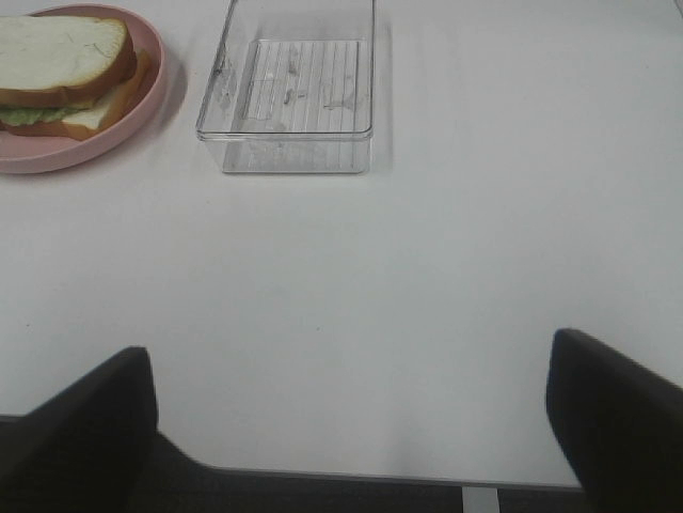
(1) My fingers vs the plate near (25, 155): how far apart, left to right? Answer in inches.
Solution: Left by 10in
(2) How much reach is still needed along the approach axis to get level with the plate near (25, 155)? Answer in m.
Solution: Roughly 0.35m
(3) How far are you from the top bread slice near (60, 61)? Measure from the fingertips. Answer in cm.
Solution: Roughly 44cm
